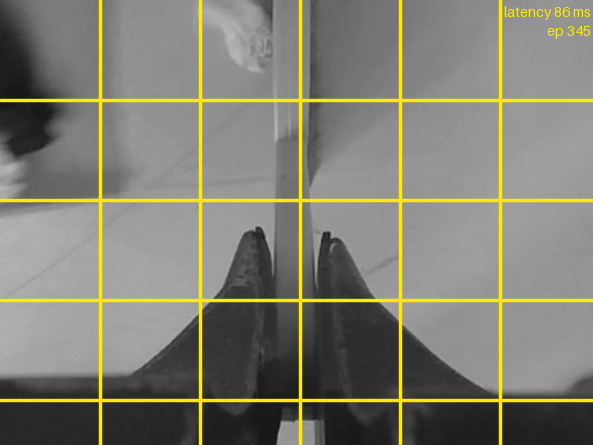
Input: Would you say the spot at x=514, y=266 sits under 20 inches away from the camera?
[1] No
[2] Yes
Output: [2]
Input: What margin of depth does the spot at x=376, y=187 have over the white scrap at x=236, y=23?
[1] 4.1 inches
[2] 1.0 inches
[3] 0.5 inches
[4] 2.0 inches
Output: [4]
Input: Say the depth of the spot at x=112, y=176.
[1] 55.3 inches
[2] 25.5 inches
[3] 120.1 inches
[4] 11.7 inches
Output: [4]
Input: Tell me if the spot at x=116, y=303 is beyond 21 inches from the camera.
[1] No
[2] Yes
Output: [1]
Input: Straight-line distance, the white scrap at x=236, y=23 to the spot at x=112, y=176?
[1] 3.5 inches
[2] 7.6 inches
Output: [1]
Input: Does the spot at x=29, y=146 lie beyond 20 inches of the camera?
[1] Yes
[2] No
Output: [2]
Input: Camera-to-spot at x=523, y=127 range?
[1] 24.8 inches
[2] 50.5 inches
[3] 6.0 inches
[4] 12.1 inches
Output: [4]
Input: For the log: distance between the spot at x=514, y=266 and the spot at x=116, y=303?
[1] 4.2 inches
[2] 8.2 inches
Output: [2]
